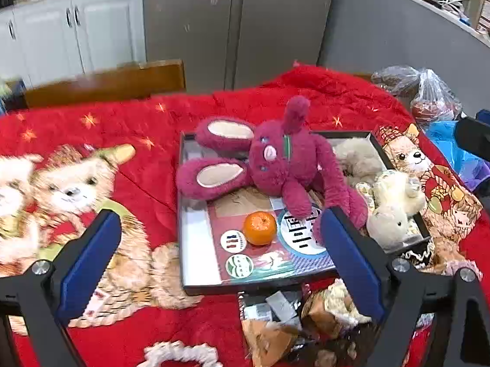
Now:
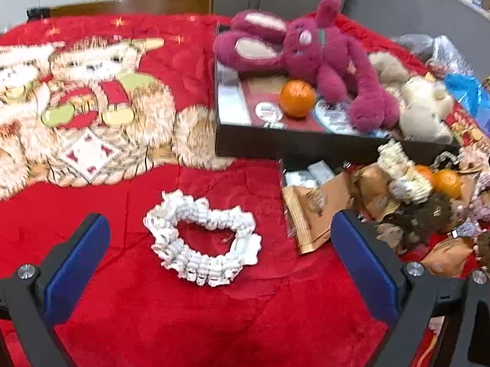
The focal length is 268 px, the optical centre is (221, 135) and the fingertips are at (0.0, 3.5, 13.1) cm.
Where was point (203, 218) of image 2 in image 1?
[178, 357]
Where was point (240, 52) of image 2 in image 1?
[203, 184]
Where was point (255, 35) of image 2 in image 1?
[219, 150]
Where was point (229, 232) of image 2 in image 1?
[198, 363]
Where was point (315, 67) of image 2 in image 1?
[280, 184]
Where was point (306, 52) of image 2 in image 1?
[271, 169]
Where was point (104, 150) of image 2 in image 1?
[96, 294]
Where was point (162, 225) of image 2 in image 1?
out of view
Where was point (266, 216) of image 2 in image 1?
[228, 345]
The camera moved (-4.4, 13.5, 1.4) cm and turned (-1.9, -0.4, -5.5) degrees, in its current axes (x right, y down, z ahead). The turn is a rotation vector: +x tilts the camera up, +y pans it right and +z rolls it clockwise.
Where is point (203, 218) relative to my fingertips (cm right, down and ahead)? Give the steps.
Same point in image 1: (178, 357)
Lens distortion: too large to triangulate
Depth ≈ 16.9 cm
Right of the camera ≈ -1.2 cm
Down from the camera ≈ 5.4 cm
Offset = (right, down, depth) - fingertips = (-1.2, 5.4, 16.9) - (0.0, 3.5, 13.1) = (-1.2, 1.9, 3.8) cm
Would the fingertips close on that exact spot? no
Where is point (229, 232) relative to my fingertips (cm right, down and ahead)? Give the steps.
Same point in image 1: (198, 363)
Lens distortion: too large to triangulate
Depth ≈ 17.8 cm
Right of the camera ≈ 0.5 cm
Down from the camera ≈ 6.8 cm
Offset = (right, down, depth) - fingertips = (0.5, 6.8, 17.8) - (0.0, 3.5, 13.1) = (0.5, 3.3, 4.7) cm
Would the fingertips close on that exact spot? no
